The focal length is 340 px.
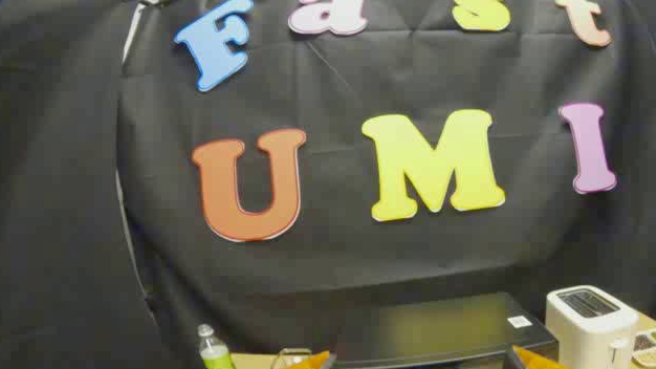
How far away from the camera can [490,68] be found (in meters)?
0.88

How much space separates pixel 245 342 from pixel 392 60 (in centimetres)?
97.6

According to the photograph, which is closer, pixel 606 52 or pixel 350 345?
pixel 350 345

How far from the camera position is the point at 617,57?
0.78 metres

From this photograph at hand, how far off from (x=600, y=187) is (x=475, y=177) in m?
0.38

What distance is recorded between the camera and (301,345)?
80.2cm

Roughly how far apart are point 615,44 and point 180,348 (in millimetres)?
1823

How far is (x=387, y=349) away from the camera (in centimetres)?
42.6

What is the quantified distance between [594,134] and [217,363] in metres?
1.15

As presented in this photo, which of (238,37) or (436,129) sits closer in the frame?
(436,129)

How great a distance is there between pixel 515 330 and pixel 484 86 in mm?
765

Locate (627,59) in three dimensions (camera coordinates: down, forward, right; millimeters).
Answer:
(-569, 775, 961)

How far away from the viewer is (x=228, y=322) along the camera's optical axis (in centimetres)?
83.6

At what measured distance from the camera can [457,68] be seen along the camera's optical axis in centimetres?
88.6

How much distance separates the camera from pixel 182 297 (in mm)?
869

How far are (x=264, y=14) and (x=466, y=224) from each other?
979 millimetres

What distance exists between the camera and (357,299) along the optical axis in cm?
79.2

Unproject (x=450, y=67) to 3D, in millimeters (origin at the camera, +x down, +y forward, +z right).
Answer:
(-395, 890, 322)

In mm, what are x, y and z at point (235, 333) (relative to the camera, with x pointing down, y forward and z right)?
(445, 837, -279)

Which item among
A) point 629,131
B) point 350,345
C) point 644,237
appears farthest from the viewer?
point 629,131

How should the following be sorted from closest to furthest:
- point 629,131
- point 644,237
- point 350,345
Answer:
1. point 350,345
2. point 644,237
3. point 629,131

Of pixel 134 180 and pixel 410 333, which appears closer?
pixel 410 333

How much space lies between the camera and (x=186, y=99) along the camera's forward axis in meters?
0.97
